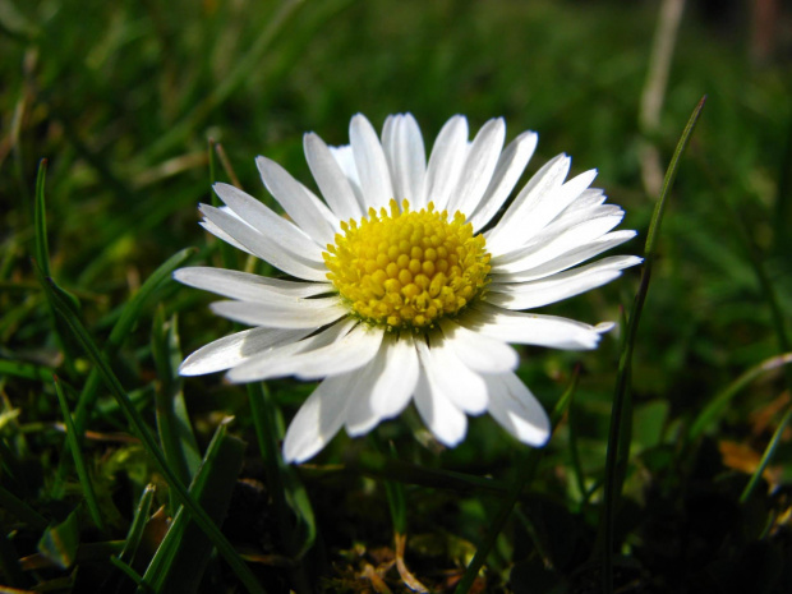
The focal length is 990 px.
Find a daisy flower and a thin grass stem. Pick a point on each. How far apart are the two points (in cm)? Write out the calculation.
Daisy flower: pixel (409, 279), depth ~ 5.1 cm
Thin grass stem: pixel (79, 460), depth ~ 4.7 cm
Gap across the image ~ 1.8 cm
Depth gap = 5.1 - 4.7 = 0.4 cm
Straight-line distance = sqrt(gap across the image**2 + depth gap**2) = sqrt(1.8**2 + 0.4**2) = 1.8 cm
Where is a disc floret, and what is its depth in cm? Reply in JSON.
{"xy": [408, 266], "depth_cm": 5.2}
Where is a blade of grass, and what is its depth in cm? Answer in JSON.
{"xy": [125, 330], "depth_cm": 5.4}
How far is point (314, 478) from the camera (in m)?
0.051
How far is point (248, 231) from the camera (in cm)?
5.1
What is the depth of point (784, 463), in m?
0.058
